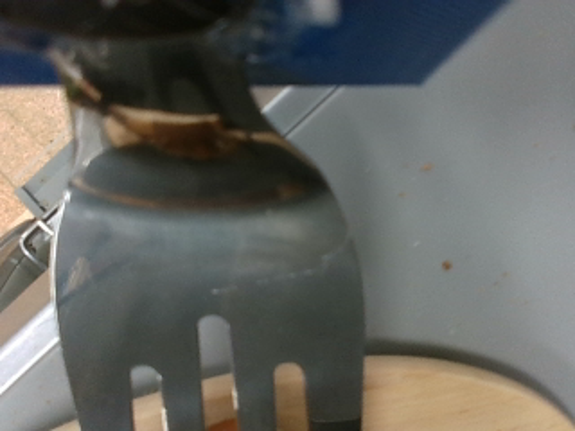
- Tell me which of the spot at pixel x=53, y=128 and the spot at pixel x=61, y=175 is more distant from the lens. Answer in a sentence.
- The spot at pixel x=53, y=128 is further.
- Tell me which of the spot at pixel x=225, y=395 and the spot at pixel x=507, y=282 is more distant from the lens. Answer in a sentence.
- The spot at pixel x=507, y=282 is further.
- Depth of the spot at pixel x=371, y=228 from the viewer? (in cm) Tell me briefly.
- 14.8 centimeters from the camera.
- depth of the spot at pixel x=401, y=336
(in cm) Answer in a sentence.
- Its depth is about 15.4 centimeters.
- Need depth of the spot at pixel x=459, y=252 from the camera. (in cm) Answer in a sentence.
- I'd say 15.2 centimeters.
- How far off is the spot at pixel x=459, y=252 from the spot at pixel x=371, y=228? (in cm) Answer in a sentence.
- My estimate is 2.6 centimeters.
